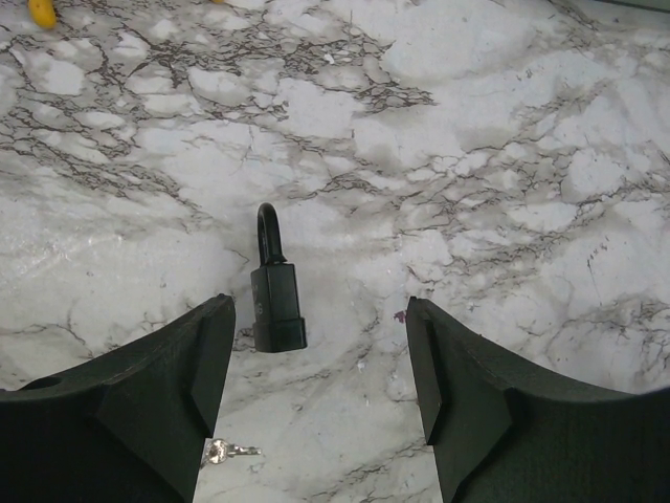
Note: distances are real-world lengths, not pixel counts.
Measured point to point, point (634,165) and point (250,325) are 15.4 in apart.
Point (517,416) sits 2.5 in from the camera.
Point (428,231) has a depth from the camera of 12.5 in.
